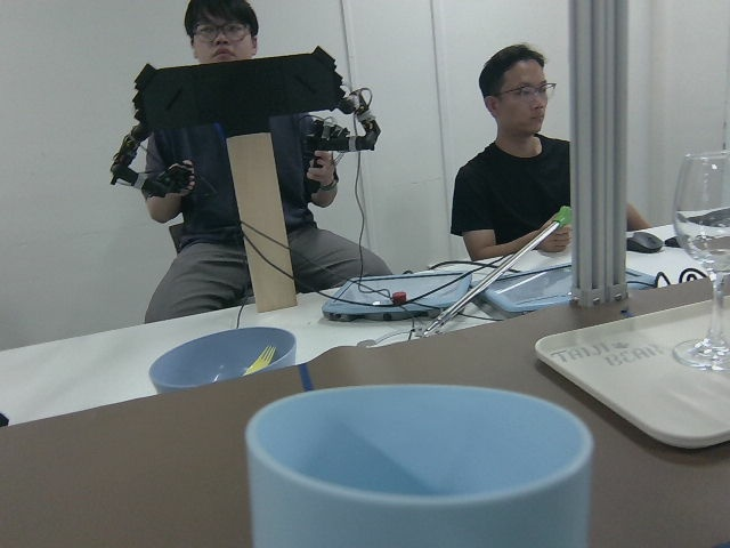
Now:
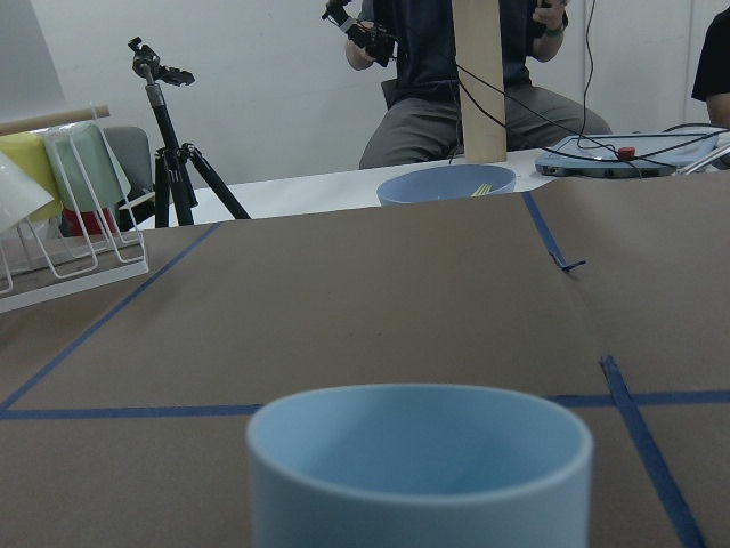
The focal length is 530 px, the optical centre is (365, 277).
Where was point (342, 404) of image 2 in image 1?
out of view
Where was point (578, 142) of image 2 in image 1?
[359, 286]
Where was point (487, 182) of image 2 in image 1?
[271, 344]
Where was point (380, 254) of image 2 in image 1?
[138, 471]
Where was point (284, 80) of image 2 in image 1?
[61, 221]
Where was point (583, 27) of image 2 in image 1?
[358, 171]
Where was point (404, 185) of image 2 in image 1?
[180, 360]
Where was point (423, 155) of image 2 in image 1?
[215, 301]
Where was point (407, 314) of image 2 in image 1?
out of view
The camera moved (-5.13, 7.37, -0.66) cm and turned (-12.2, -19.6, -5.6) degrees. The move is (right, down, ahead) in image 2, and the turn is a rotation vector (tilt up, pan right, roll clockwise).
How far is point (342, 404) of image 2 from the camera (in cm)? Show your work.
In image 1: out of view, so can't triangulate
Estimated depth ≈ 17.0 cm
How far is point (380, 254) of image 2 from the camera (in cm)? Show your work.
In image 1: (138, 471)
Lens distortion: small
Without the rotation = (138, 471) rotated by (12.2, 19.6, 5.6) degrees = (328, 328)
Parallax in y = 328 - 254 = 74 px
Pixels from centre = 328 - 277 = 51 px
Depth = (focal length × move down - pixels from centre × move ahead) / parallax = (530 × 7.37 - 51 × (-0.66)) / 74 = (3906.1 - (-33.66)) / 74 = 3939.76 / 74 = 53.2 cm
